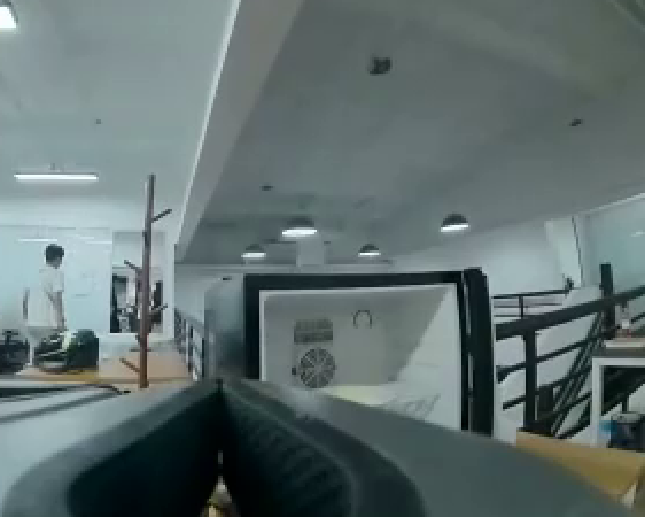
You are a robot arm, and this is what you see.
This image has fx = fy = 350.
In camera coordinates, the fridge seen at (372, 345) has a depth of 78 cm.
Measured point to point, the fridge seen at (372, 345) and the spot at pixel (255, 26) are 107 cm apart.
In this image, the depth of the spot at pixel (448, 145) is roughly 476 cm.
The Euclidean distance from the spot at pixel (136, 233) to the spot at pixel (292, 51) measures 362 cm.
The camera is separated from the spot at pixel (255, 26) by 103 cm.
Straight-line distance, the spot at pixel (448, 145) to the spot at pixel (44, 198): 605 cm.
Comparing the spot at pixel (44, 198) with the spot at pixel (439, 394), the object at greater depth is the spot at pixel (44, 198).
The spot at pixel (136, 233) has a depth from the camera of 474 cm.
